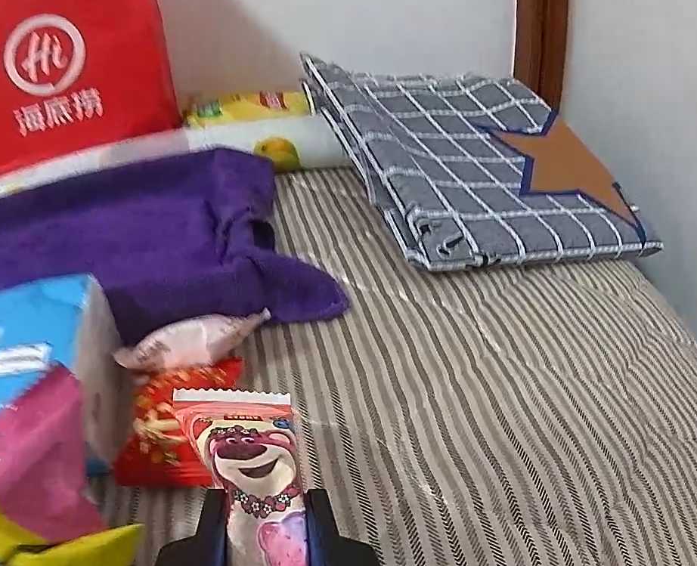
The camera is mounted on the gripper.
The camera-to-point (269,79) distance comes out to 21.1 in.
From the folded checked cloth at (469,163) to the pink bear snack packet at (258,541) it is 14.4 in.
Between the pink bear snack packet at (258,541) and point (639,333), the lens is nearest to the pink bear snack packet at (258,541).
